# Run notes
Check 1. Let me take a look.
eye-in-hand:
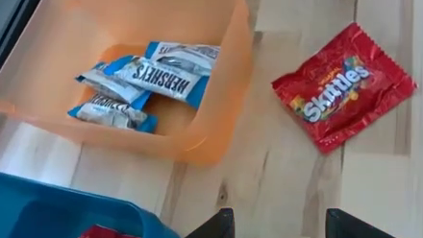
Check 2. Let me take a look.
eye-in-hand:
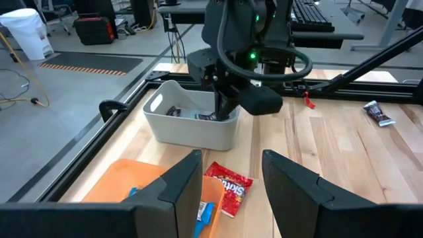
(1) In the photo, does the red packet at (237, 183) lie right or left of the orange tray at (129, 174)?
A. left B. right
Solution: B
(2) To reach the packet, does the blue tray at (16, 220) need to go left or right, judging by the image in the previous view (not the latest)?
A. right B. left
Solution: A
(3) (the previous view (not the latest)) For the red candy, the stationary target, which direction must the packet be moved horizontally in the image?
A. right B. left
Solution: A
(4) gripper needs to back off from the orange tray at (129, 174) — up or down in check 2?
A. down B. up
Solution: B
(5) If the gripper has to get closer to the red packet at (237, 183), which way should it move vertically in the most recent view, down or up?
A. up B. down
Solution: B
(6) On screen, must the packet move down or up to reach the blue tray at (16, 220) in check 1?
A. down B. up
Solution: A
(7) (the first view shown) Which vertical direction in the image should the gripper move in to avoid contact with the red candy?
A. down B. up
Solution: A
